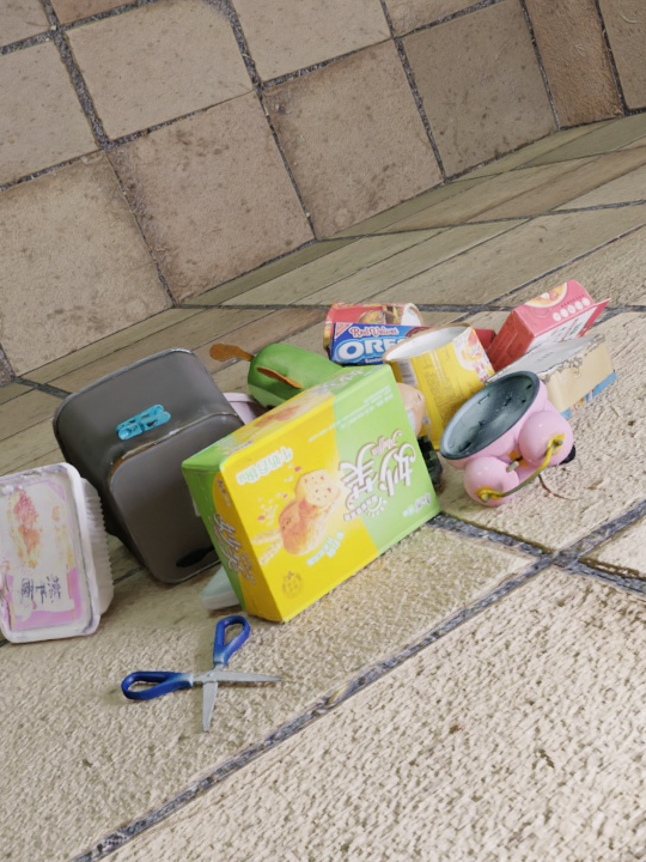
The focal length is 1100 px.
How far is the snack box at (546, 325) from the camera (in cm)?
129.9
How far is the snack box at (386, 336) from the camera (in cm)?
139.0
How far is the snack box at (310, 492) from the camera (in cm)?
99.9
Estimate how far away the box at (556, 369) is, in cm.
117.8
